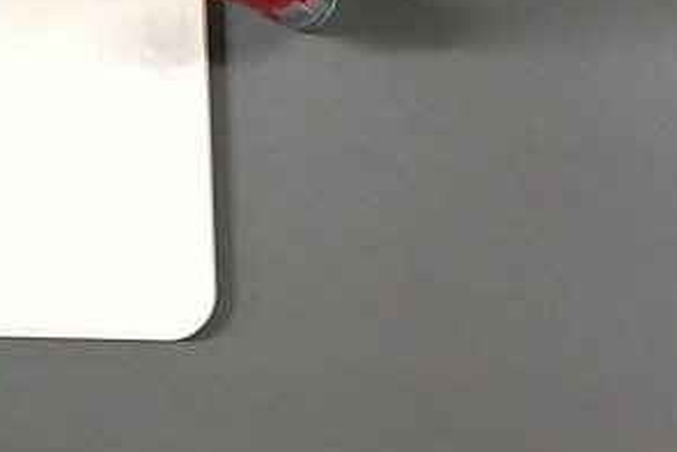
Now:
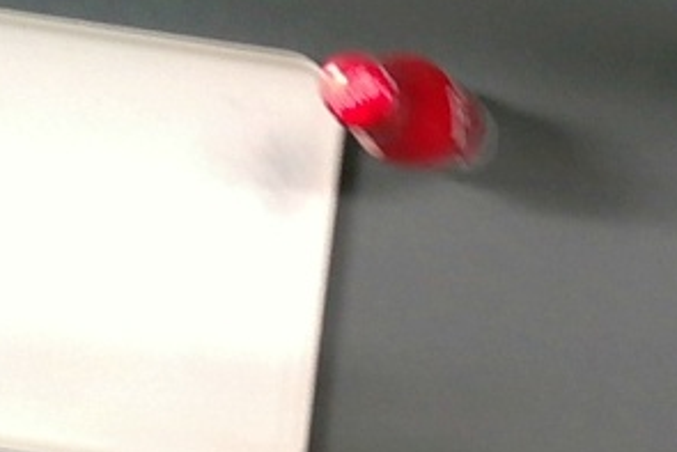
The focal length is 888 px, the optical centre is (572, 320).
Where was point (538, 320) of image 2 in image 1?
[401, 147]
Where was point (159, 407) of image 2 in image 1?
[86, 277]
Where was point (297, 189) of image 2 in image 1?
[174, 62]
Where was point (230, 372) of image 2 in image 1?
[142, 236]
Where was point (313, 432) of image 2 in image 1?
[220, 276]
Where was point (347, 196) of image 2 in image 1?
[220, 62]
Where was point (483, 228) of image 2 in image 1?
[341, 73]
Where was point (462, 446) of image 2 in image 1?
[353, 272]
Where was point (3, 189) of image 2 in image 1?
out of view
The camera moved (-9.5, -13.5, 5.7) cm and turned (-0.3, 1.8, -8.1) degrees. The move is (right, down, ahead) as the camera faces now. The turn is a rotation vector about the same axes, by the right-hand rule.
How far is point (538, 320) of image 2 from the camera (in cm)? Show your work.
Same point in image 1: (401, 147)
Lens distortion: small
Without the rotation = (401, 147) rotated by (0.3, -1.8, 8.1) degrees = (398, 117)
Disparity in y = 117 - 320 = -203 px
Pixels from centre = 117 - 320 = -203 px
Depth = (focal length * move down - pixels from centre * move ahead) / disparity = (888 * (-13.5) - (-203) * 5.7) / (-203) = (-11988 - (-1157.1)) / (-203) = -10830.9 / (-203) = 53.4 cm
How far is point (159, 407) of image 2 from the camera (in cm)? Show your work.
Same point in image 1: (86, 277)
Lens distortion: small
Without the rotation = (86, 277) rotated by (0.3, -1.8, 8.1) degrees = (60, 200)
Disparity in y = 200 - 407 = -207 px
Pixels from centre = 200 - 320 = -120 px
Depth = (focal length * move down - pixels from centre * move ahead) / disparity = (888 * (-13.5) - (-120) * 5.7) / (-207) = (-11988 - (-684)) / (-207) = -11304 / (-207) = 54.6 cm
